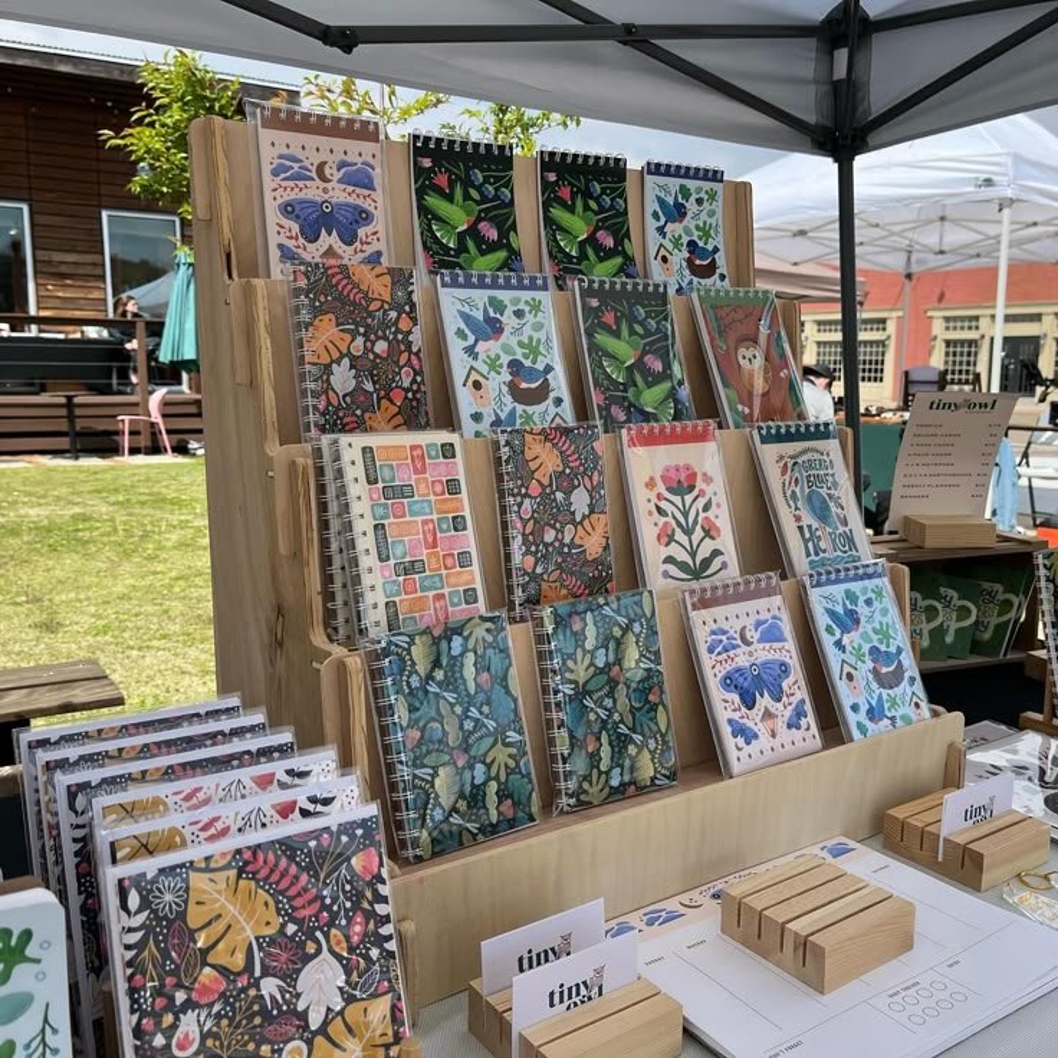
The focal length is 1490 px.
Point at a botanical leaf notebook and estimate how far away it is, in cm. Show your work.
Pixel: (452, 735)
Edge pixels: (446, 623), (460, 847)
Span in pixels = √((460 − 446)² + (847 − 623)²) = 224 px
Actual span ≈ 17.0 cm
Depth = focal length × actual span ÷ span in pixels = 1490 × 17.0 ÷ 224 = 113.1 cm
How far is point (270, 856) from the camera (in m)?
0.925
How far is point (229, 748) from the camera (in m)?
0.996
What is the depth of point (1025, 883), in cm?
121.3
